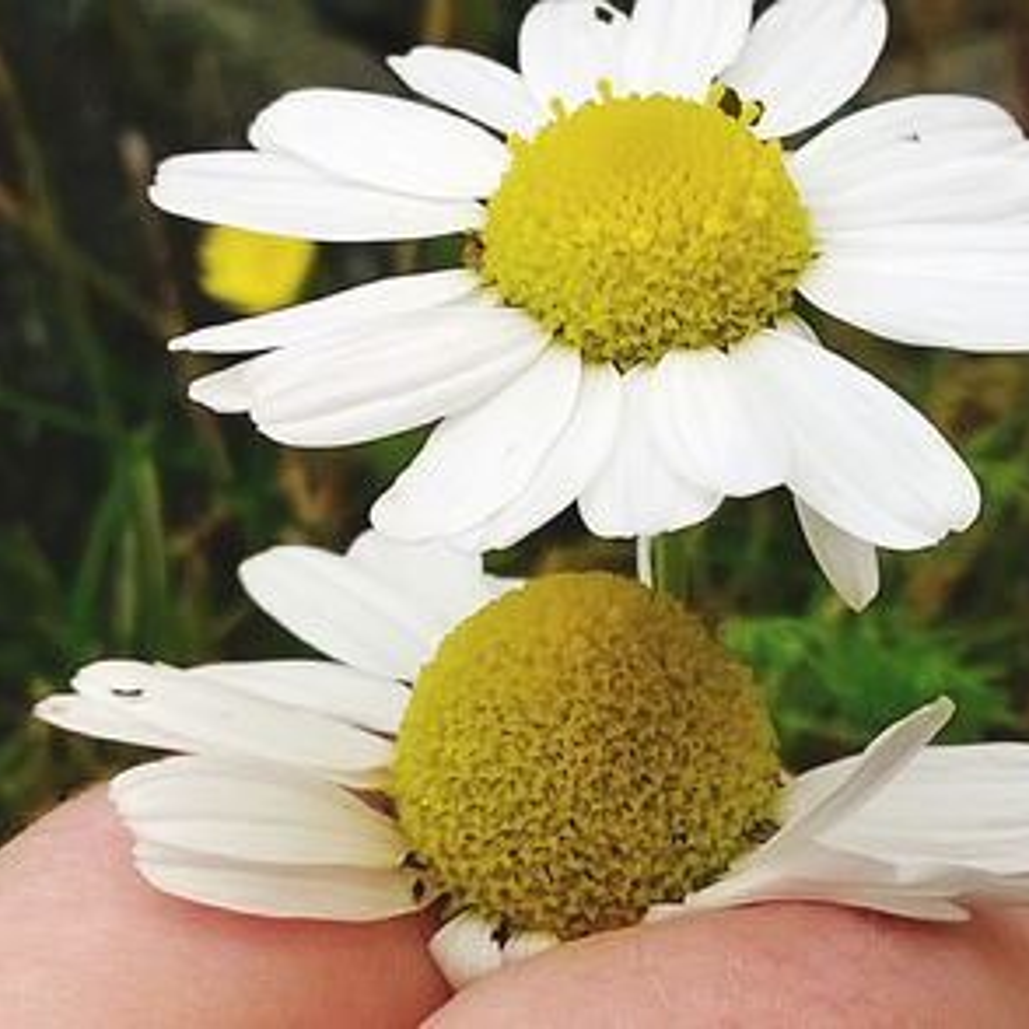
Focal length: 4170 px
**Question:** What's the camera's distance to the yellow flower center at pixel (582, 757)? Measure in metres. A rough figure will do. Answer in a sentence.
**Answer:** The distance between the lens and the yellow flower center at pixel (582, 757) is 0.15 metres.

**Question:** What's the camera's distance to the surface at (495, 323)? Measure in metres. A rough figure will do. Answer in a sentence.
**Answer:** The distance between the lens and the surface at (495, 323) is 0.15 metres.

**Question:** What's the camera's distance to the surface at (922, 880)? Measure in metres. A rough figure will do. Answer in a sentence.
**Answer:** The distance between the lens and the surface at (922, 880) is 0.15 metres.

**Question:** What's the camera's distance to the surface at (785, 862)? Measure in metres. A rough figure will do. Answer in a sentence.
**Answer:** The distance between the lens and the surface at (785, 862) is 0.15 metres.

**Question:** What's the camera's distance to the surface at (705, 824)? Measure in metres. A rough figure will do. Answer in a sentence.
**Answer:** The distance between the lens and the surface at (705, 824) is 0.15 metres.

